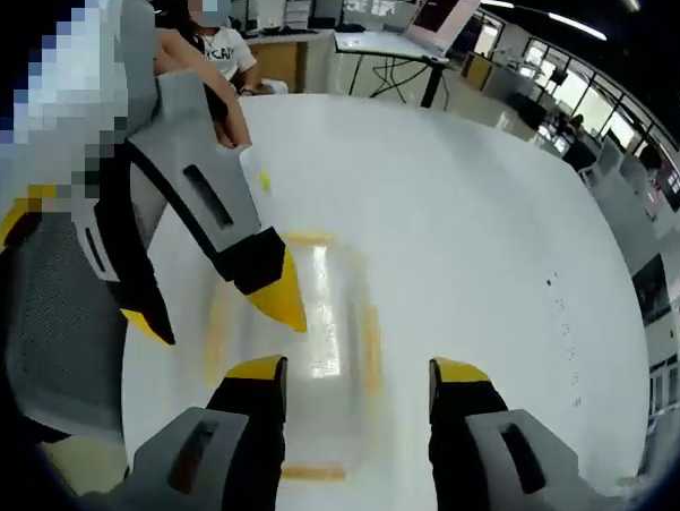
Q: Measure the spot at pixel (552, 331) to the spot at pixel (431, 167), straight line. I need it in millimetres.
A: 333
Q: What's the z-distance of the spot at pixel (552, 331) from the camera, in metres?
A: 0.231
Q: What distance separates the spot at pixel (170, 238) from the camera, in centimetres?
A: 25.8
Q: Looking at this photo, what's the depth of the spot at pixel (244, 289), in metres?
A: 0.088
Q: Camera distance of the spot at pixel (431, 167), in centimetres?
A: 37.1
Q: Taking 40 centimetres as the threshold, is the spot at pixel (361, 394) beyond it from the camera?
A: No.
